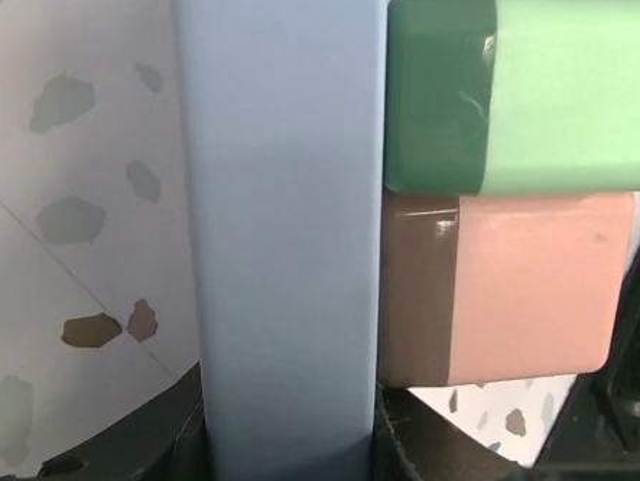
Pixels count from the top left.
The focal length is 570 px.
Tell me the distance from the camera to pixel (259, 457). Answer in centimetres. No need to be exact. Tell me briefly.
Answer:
About 9 centimeters from the camera.
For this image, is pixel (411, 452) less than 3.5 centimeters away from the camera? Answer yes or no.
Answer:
No.
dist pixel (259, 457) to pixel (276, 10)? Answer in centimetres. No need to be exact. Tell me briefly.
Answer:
About 7 centimeters.
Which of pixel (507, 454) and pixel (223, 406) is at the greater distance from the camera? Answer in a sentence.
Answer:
That would be pixel (507, 454).
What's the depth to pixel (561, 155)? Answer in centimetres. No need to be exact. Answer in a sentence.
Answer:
The depth is 8 centimeters.
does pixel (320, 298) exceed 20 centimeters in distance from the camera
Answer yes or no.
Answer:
No.
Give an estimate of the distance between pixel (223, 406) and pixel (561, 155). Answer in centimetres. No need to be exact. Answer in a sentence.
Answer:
They're about 6 centimeters apart.
